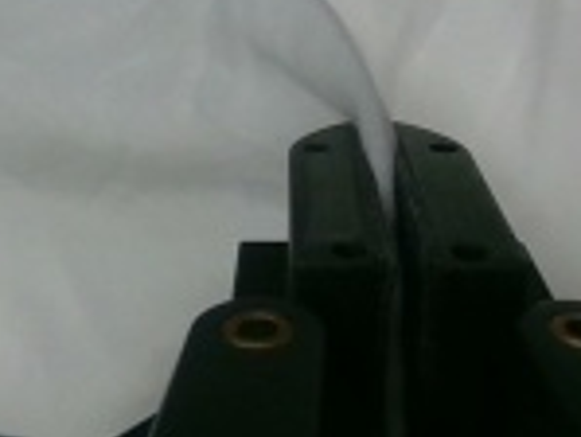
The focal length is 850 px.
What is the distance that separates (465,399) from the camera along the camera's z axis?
0.080 metres

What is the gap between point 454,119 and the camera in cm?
19.6

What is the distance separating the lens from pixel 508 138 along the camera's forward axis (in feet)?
0.624

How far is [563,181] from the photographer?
0.601 feet
